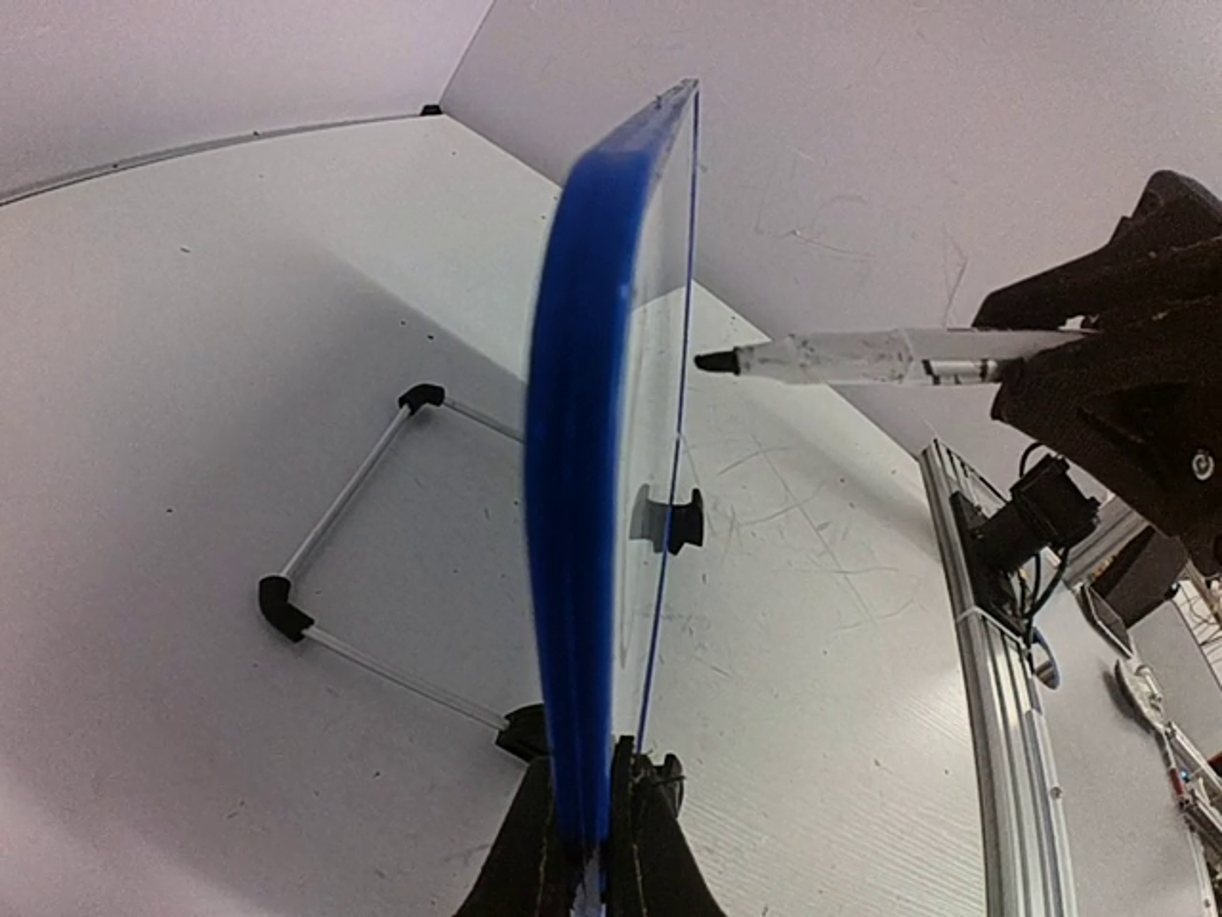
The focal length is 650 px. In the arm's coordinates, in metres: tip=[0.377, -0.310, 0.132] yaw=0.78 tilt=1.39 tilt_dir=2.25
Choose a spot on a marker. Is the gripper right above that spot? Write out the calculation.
Marker: pixel (902, 354)
Going straight down, the gripper lands at: (392, 902)
Error right in the picture ≈ 0.020 m
Error up in the picture ≈ 0.045 m
Picture right, in the arm's axes = (cos(yaw), sin(yaw)) = (cos(0.78), sin(0.78)) = (0.711, 0.703)
Picture up, in the arm's axes = (-sin(yaw), cos(yaw)) = (-0.703, 0.711)
Move = error right * picture right + error up * picture up = 0.020 * (0.711, 0.703) + 0.045 * (-0.703, 0.711) = (-0.017, 0.046) m
Goal = tip + move = (0.377, -0.310) + (-0.017, 0.046) = (0.360, -0.264) m
Distance to move = sqrt((-0.017)^2 + 0.046^2) = 0.049 m
Lined up (within 0.02 m)? 0.049 >= 0.02, so no
